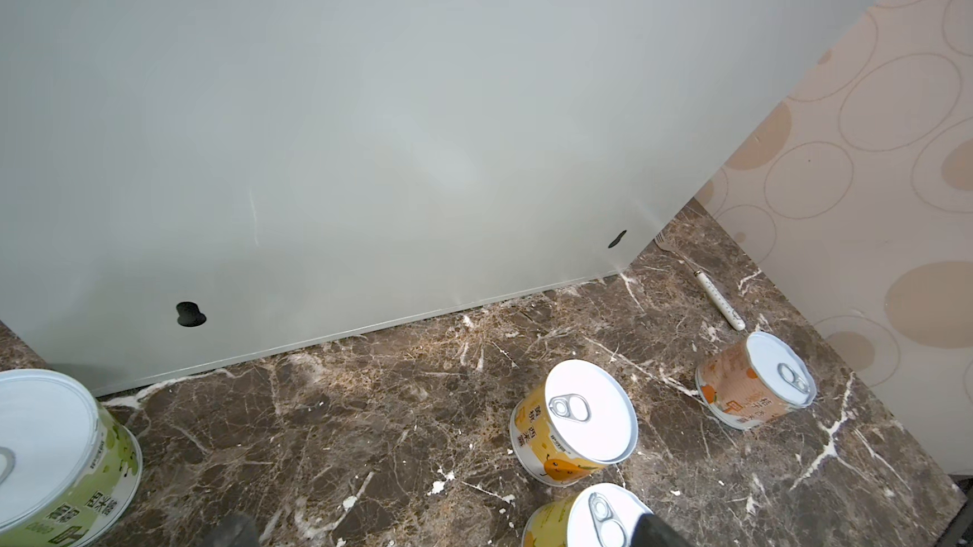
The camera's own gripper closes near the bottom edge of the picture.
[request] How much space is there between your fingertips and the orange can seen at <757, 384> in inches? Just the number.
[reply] 15.4
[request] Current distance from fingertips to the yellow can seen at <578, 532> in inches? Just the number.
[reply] 6.7
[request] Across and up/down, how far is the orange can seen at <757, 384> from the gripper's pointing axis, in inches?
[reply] 11.8 right, then 4.6 down
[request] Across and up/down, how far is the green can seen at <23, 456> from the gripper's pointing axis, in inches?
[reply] 7.5 left, then 1.6 down
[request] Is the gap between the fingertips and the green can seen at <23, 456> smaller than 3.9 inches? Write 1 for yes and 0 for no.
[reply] 0
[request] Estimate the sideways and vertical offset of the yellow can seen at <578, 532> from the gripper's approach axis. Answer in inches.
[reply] 3.3 right, then 4.7 down
